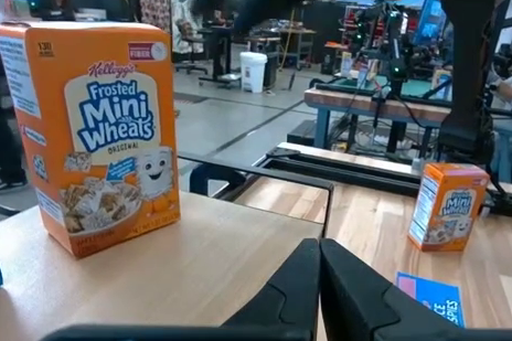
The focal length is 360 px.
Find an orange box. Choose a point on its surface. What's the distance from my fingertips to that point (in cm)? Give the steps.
Where the fingertips would meet: pixel (322, 256), depth: about 11.0 cm
Orange box: pixel (89, 71), depth: about 17.7 cm
Ahead = object depth - fingertip depth = 17.7 - 11.0 = 6.7 cm
Right of the fingertips: about -11.0 cm
Down from the fingertips: about -8.1 cm
Distance = sqrt(ahead^2 + right^2 + down^2) = sqrt(6.7^2 + (-11.0)^2 + (-8.1)^2) = 15.2 cm
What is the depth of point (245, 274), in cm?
20.8
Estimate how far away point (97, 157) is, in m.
0.20
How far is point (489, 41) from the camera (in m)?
0.49
